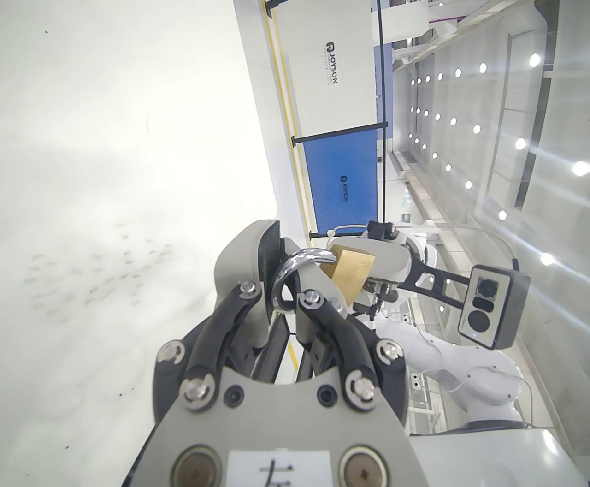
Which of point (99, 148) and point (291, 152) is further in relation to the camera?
point (291, 152)

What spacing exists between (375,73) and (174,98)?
282.8 cm

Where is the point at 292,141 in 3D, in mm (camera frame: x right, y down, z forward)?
(71, -1388, 2975)

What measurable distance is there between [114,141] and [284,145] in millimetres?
2774

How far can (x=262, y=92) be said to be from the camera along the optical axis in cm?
214.7

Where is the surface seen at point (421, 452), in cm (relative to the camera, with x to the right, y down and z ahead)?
(22.3, 34.5, 33.5)

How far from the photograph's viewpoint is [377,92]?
2.391m

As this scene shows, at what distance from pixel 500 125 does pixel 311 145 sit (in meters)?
4.995

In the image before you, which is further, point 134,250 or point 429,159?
point 429,159

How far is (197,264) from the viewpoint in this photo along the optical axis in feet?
1.111

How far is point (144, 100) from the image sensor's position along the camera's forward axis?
24.5 cm

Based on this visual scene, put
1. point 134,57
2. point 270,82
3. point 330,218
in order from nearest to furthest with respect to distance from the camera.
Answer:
point 134,57 < point 270,82 < point 330,218

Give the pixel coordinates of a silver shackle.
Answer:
(292, 267)

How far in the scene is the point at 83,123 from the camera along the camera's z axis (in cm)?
18.7

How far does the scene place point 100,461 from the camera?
19.7cm

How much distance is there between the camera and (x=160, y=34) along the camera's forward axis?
26.0 centimetres

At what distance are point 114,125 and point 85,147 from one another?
4.3 cm

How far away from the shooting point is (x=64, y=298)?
6.92 inches
